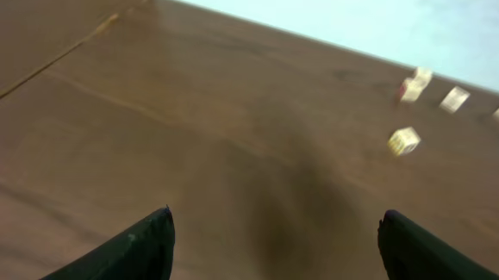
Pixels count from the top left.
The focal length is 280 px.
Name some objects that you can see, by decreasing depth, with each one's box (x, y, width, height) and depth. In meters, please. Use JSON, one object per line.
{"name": "small white cube", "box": [414, 67, 19, 22], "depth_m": 0.568}
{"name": "small white cube", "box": [440, 87, 31, 26], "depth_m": 0.546}
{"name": "small white cube", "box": [400, 78, 24, 24], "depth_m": 0.544}
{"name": "small white cube", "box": [388, 127, 33, 29], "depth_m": 0.458}

